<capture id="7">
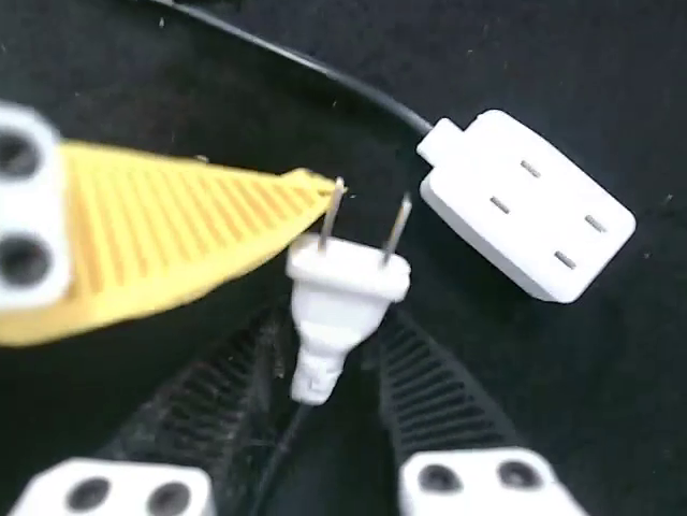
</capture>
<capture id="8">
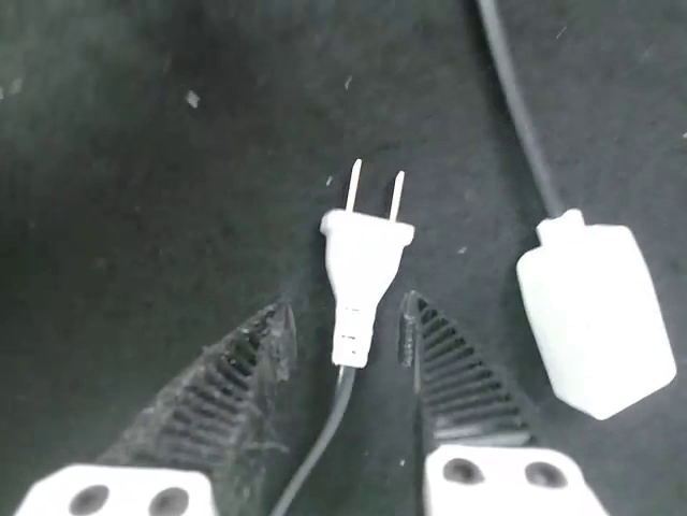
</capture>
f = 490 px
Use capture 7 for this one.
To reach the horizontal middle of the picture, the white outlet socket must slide left.
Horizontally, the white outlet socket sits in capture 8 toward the right.
